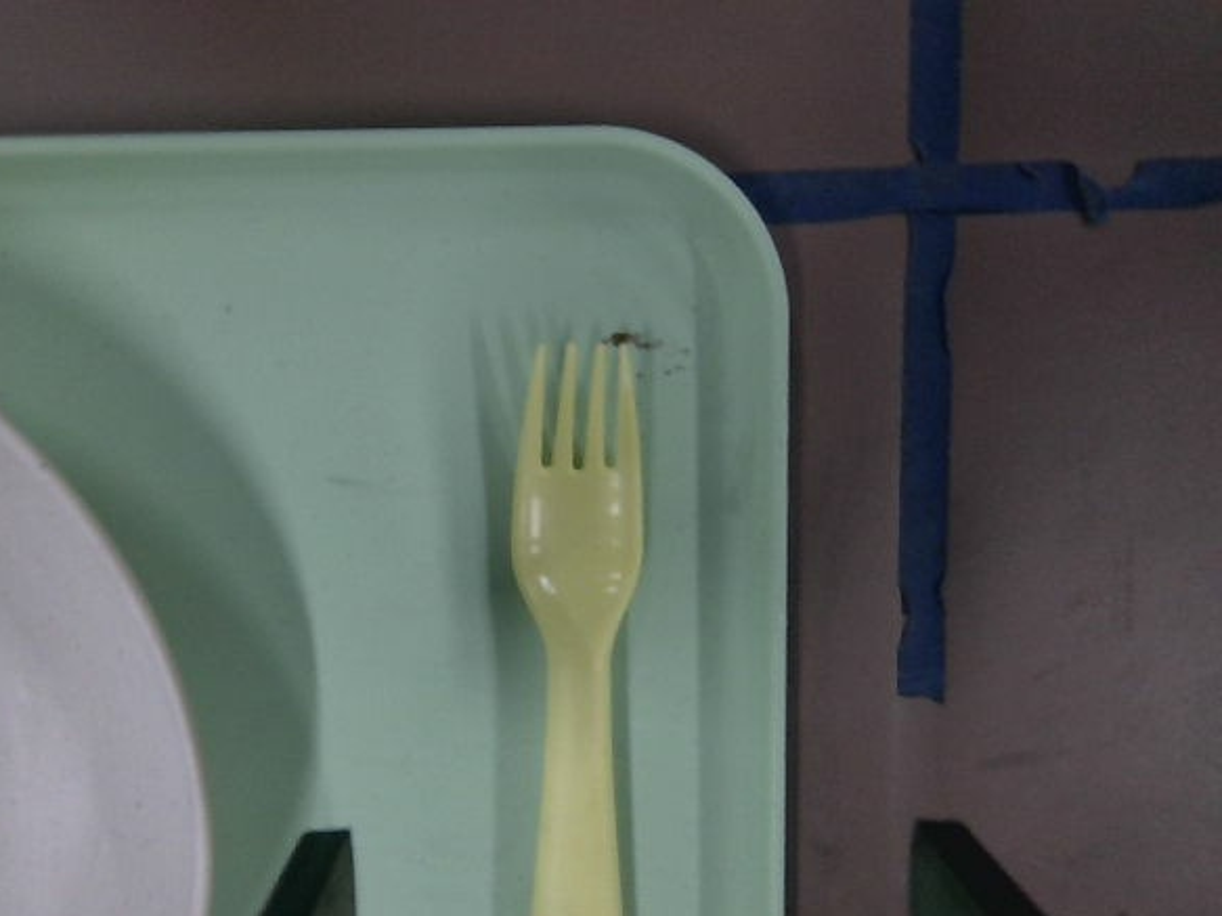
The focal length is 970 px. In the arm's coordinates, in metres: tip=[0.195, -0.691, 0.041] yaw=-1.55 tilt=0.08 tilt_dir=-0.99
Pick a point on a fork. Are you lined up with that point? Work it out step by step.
Fork: pixel (577, 535)
Where the gripper would land: (605, 786)
Offset right in the image ≈ -0.005 m
Offset up in the image ≈ 0.051 m
Image right, in the arm's axes = (cos(yaw), sin(yaw)) = (cos(-1.55), sin(-1.55)) = (0.021, -1.000)
Image up, in the arm's axes = (-sin(yaw), cos(yaw)) = (1.000, 0.021)
Move = offset right · image right + offset up · image up = -0.005 · (0.021, -1.000) + 0.051 · (1.000, 0.021) = (0.051, 0.006) m
Goal = tip + move = (0.195, -0.691) + (0.051, 0.006) = (0.246, -0.685) m
Distance to move = √(0.051² + 0.006²) = 0.051 m
Lined up (within 0.02 m)? 0.051 ≥ 0.02, so no
